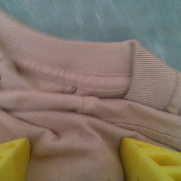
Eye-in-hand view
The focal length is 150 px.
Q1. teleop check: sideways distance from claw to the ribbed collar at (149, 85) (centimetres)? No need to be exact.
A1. 4 cm right to line up with the ribbed collar at (149, 85).

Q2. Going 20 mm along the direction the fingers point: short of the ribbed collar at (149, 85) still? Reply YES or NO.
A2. NO.

